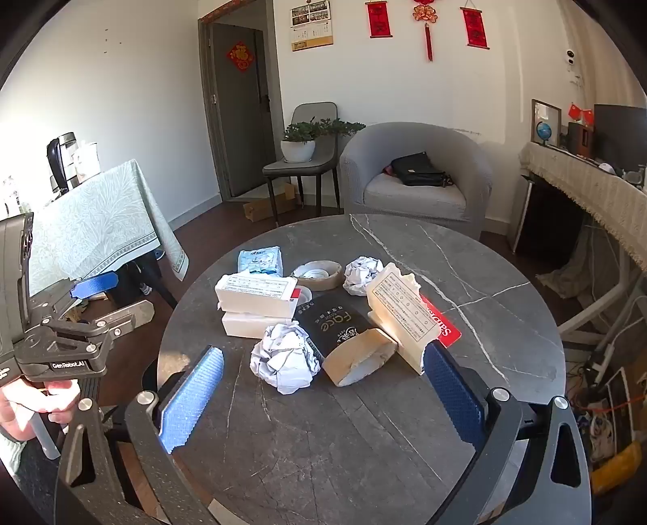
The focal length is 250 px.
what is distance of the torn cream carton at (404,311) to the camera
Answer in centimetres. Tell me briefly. Depth: 17.1 cm.
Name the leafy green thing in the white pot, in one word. Plant
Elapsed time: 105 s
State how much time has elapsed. The elapsed time is 105 s.
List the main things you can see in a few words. Table, armchair, crumpled paper, boxes, potted plant, calendar, gripper arms
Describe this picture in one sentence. Gripper arms with blue pads reach toward a round grey marble table holding crumpled paper, small boxes and packaging, in a room with chairs and red wall hangings.
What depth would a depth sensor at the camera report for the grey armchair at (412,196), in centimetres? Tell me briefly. Maybe 100.2 cm.
